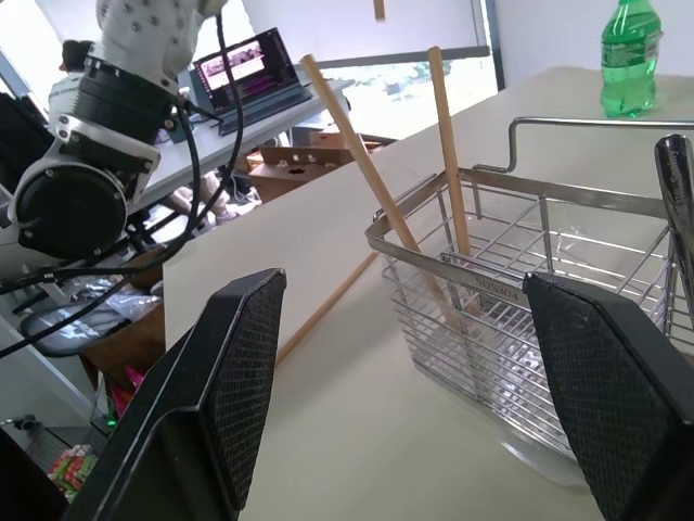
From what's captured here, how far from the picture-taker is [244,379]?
0.235 ft

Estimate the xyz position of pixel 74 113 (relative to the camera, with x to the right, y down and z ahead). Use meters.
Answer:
(-0.166, -0.092, 0.266)

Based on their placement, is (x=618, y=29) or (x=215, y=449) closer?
(x=215, y=449)

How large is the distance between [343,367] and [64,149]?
25.7 centimetres

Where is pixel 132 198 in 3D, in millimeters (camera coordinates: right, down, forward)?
(-147, -44, 303)

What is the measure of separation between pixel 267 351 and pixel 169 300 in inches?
19.68

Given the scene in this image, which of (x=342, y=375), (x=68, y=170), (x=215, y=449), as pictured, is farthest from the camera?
(x=342, y=375)

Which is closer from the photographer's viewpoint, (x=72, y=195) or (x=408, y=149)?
(x=72, y=195)

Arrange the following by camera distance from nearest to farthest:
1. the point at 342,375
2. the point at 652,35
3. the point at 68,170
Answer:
the point at 68,170
the point at 342,375
the point at 652,35

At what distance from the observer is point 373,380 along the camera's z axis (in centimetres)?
34.2

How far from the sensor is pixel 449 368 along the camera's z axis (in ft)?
1.050

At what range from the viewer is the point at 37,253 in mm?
277

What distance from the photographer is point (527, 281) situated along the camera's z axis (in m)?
0.100

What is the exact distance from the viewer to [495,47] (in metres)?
0.925

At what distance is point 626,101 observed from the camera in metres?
0.569

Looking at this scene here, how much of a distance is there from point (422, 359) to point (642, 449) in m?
0.284

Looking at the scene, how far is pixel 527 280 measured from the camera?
101 mm

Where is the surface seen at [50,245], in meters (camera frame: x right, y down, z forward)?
(-0.184, -0.009, 0.271)

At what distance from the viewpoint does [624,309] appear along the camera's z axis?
72mm

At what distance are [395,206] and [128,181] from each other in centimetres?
18.2

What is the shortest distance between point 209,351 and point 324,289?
39.5 cm
